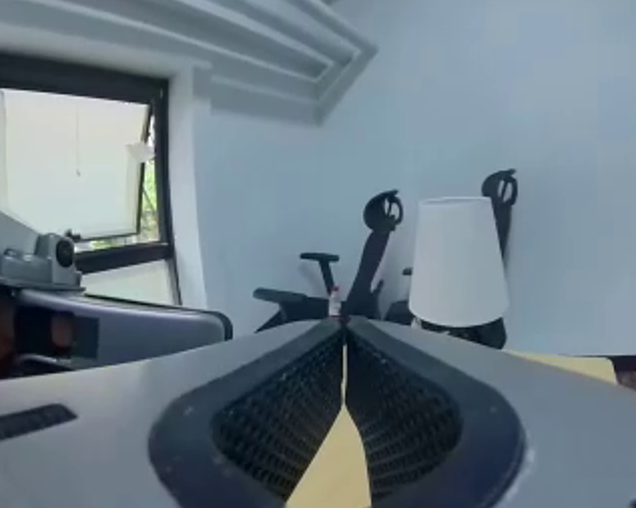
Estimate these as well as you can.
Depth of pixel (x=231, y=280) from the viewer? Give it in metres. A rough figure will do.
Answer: 1.6 metres
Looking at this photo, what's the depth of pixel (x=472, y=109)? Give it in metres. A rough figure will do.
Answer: 1.4 metres
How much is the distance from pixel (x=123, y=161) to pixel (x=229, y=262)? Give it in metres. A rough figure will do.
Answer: 0.8 metres
